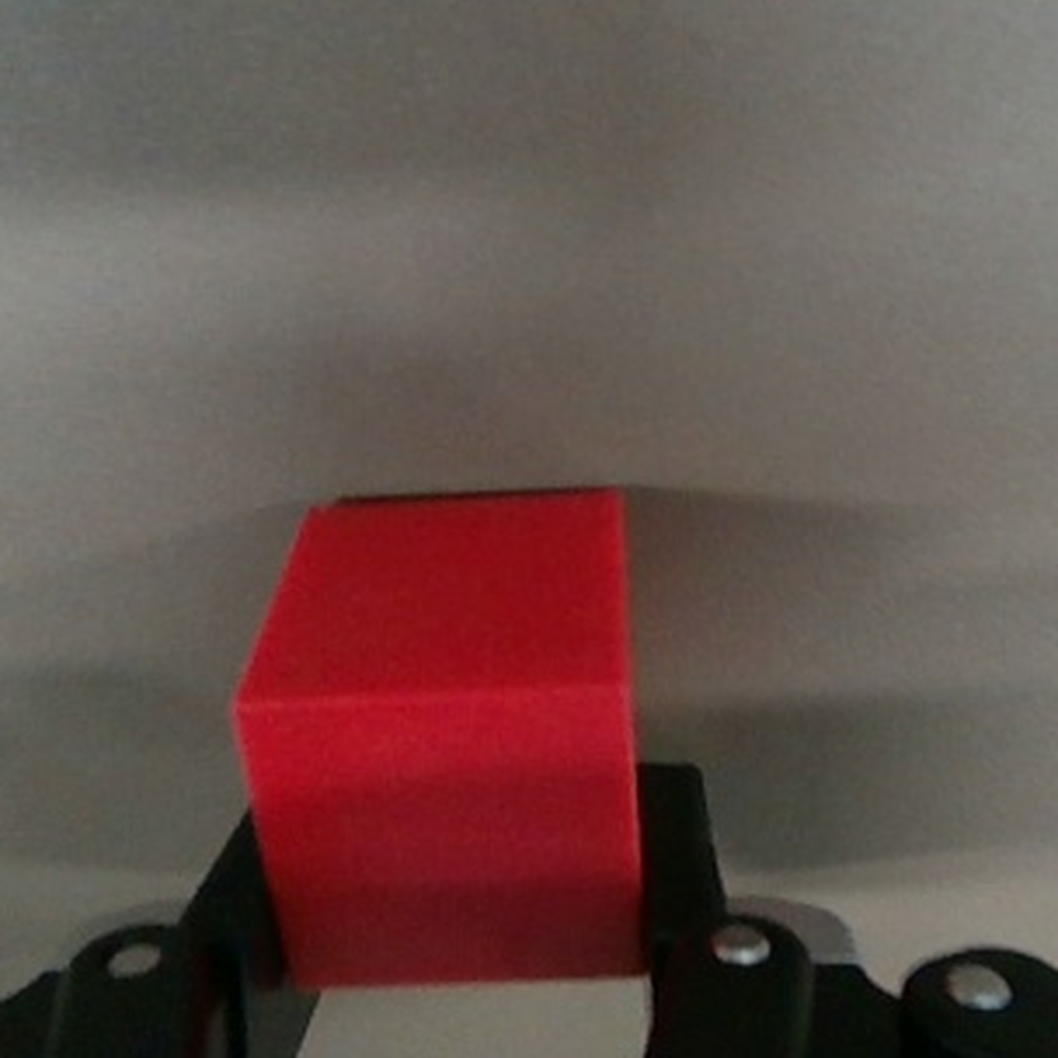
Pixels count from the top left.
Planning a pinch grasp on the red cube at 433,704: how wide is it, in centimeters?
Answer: 3.4
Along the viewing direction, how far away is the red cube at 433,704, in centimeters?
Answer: 11.6
